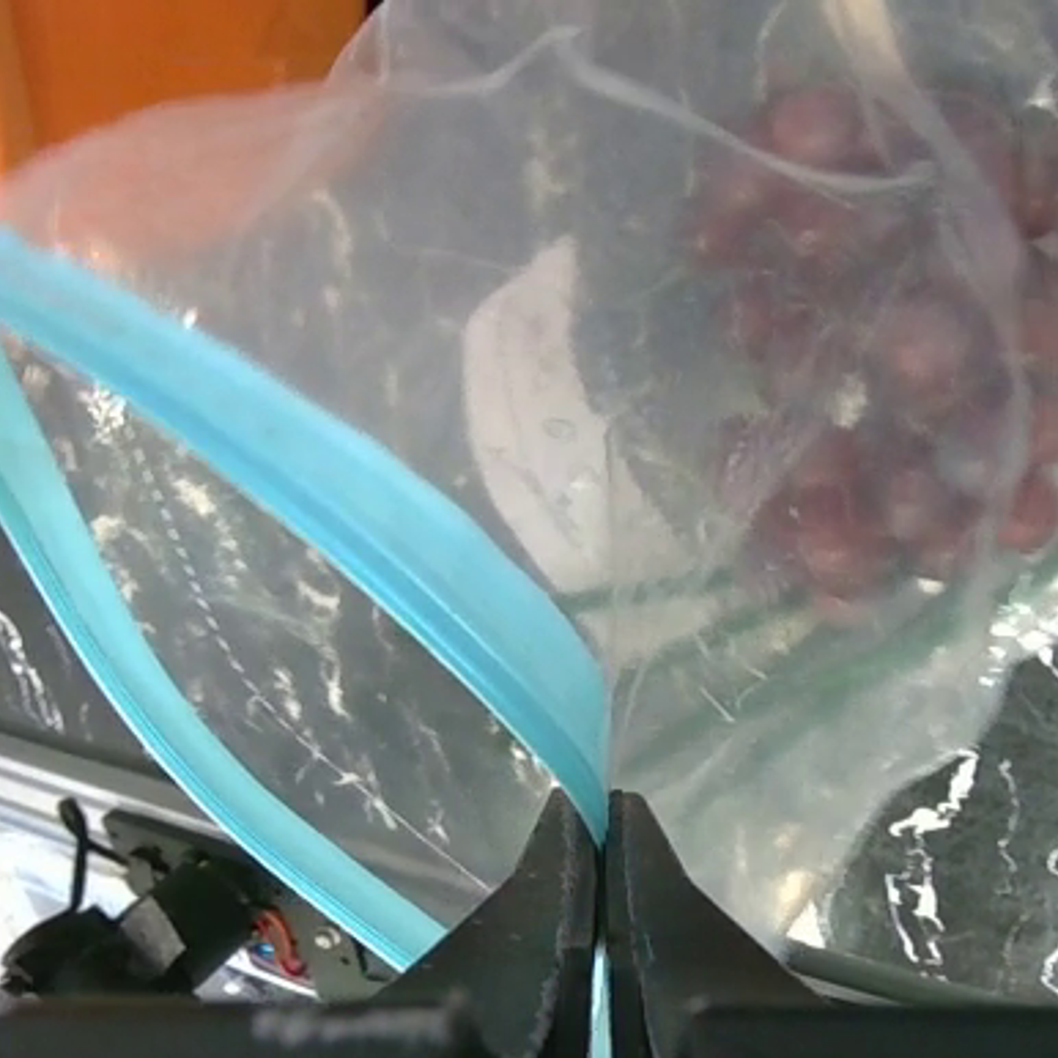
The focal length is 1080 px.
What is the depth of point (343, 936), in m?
0.608
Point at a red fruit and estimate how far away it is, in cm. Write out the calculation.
Position in the image: (1037, 513)
Endpoints: (1023, 551), (1048, 478)
Size in the image = sqrt((1048 - 1023)^2 + (551 - 478)^2) = 77 px
Physical size ≈ 2.2 cm
Depth = focal length * physical size / size in the image = 1080 * 2.2 / 77 = 30.9 cm
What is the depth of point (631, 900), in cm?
10.1
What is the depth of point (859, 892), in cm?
43.0
